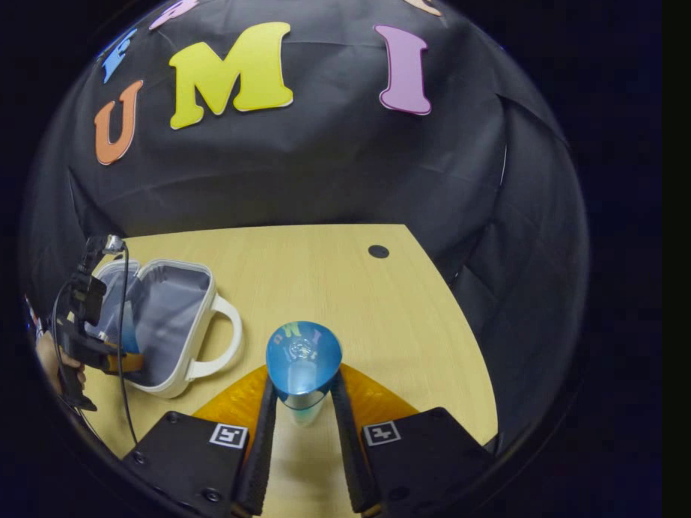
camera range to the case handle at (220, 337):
37.3 cm
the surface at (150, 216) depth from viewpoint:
59.9 cm
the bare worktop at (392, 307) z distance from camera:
48.9 cm
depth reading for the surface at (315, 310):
45.9 cm
